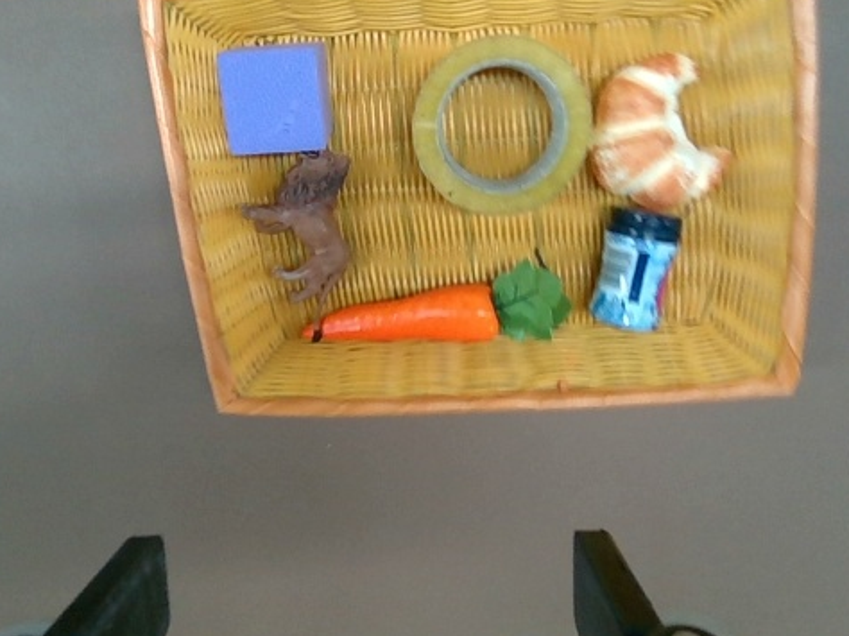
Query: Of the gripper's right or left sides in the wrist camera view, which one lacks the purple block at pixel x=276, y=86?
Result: right
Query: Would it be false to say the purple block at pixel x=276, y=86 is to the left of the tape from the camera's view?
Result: no
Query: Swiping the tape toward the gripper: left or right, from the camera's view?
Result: left
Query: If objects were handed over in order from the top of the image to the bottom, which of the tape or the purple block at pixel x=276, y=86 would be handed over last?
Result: the tape
